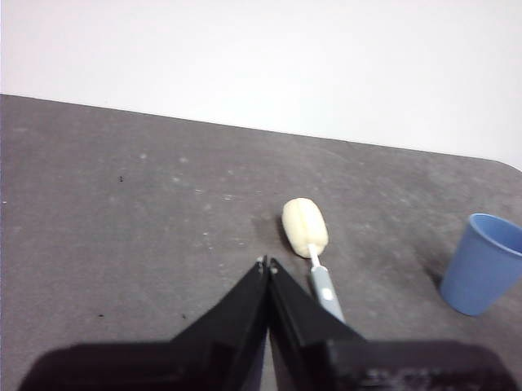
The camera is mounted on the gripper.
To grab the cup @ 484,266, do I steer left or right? Pretty sure it's right.
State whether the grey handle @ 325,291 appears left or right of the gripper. Right, that's it.
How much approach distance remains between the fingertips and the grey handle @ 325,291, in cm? Looks like 22.5 cm.
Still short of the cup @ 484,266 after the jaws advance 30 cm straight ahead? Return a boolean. false
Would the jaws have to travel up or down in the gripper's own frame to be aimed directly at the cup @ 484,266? For pointing at the cup @ 484,266, the required vertical shift in gripper coordinates is down.
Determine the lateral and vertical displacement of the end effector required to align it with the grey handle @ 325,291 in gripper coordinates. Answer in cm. The gripper should go 6.3 cm right and 16.6 cm down.
